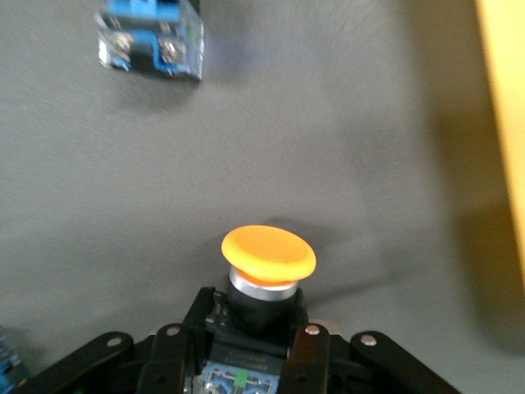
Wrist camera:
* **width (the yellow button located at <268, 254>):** 4.1 cm
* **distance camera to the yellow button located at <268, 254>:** 13.5 cm
